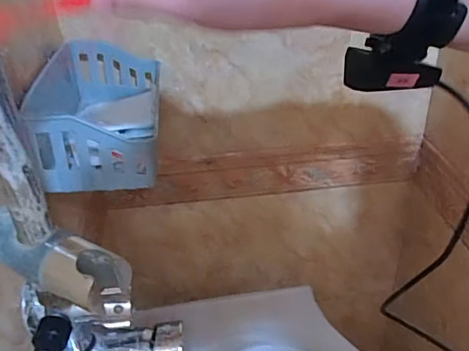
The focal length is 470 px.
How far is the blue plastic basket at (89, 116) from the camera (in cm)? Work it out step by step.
Edge pixels: (89, 39), (89, 191)
Actual span ≈ 18.2 cm
Apparent span = 191 - 39 = 152 px
Depth = focal length × actual span / apparent span = 470 × 18.2 / 152 = 56.3 cm
